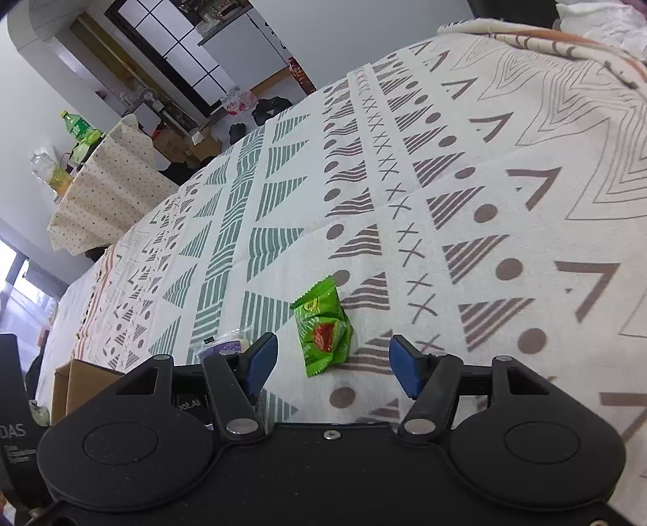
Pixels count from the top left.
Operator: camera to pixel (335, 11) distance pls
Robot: Roughly 96.0 centimeters from the viewpoint.
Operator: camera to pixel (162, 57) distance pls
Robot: Roughly 217.8 centimeters from the viewpoint.
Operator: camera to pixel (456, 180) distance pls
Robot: Roughly 21.0 centimeters from the viewpoint.
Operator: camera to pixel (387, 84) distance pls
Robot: Roughly 33.7 centimeters from the viewpoint.
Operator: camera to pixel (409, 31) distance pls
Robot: Roughly 102.1 centimeters from the viewpoint.
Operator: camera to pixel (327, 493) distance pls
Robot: Roughly 4.0 centimeters from the viewpoint.
